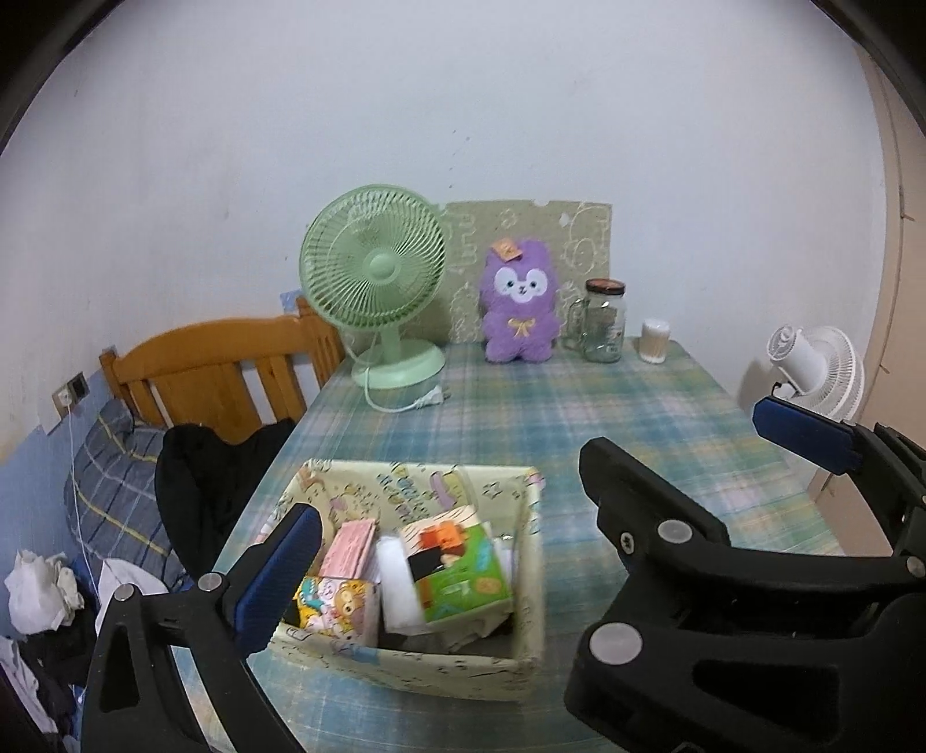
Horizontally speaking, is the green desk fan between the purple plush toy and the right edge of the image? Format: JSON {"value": "no"}
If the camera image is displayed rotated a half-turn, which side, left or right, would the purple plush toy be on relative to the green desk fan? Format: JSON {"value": "left"}
